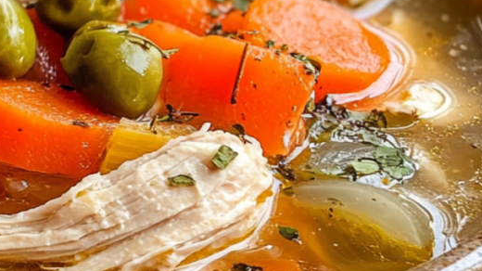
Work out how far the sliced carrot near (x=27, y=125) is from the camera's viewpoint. 8.5 inches
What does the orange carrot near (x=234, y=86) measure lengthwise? 1.1 inches
